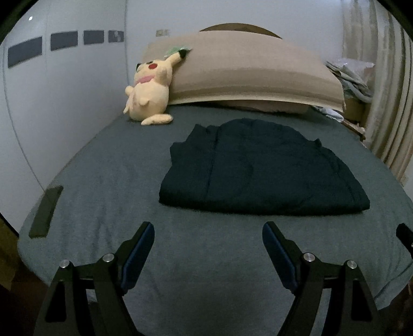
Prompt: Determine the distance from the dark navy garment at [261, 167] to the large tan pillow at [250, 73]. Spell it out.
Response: Fifty-four centimetres

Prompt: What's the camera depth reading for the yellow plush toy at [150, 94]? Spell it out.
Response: Fifty-four centimetres

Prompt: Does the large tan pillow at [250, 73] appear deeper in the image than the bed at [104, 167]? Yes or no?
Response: Yes

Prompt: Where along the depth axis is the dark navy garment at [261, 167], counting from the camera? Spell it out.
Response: Thirty-two centimetres

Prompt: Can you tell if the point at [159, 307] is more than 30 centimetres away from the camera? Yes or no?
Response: No

